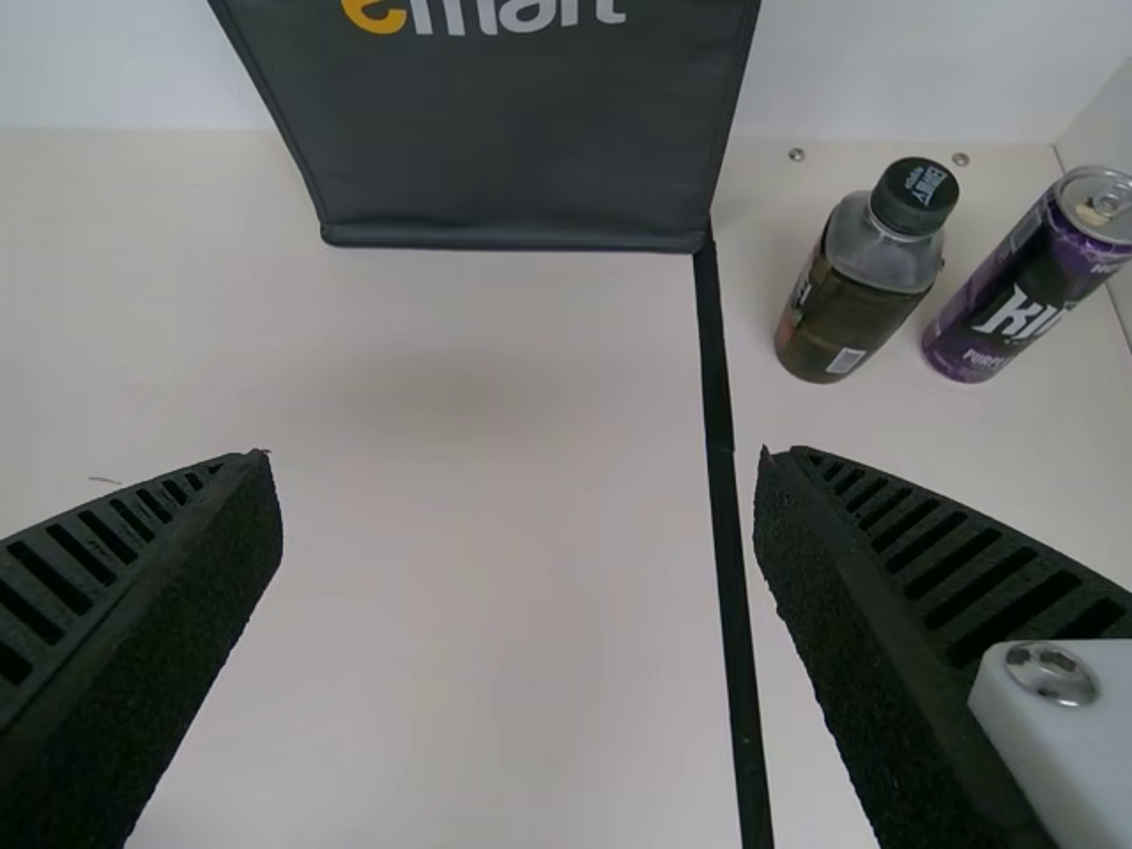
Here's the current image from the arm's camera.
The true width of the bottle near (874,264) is 6.5 cm.
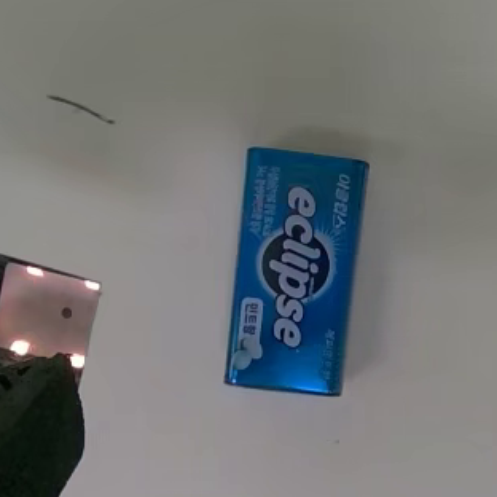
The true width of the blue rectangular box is 3.5 cm.
